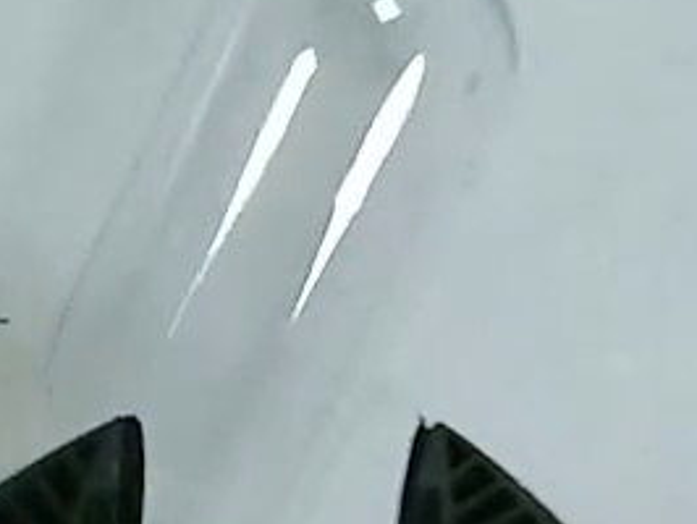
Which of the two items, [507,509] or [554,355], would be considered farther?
[554,355]

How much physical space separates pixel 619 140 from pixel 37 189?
0.094 m

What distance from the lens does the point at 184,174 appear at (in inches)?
7.30

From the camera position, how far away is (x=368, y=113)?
0.626 ft

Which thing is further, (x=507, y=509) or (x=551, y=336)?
(x=551, y=336)

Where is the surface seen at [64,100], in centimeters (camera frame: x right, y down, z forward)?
(-4.4, -2.5, 18.2)

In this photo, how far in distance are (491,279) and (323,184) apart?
0.103 ft

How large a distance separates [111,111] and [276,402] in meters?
0.053

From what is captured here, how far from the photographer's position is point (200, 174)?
0.186 meters

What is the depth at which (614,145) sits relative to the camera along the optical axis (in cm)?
19.9

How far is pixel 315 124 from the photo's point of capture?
189 mm

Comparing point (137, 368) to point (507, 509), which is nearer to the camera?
point (507, 509)

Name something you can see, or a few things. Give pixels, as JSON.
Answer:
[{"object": "clear bottle", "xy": [305, 208]}]

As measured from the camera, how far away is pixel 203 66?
0.610 ft

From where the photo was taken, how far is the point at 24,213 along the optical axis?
0.594 feet

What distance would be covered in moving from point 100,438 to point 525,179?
92 millimetres

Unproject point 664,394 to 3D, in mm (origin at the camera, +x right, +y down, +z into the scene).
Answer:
(52, 22, 201)

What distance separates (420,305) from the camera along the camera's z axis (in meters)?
0.193
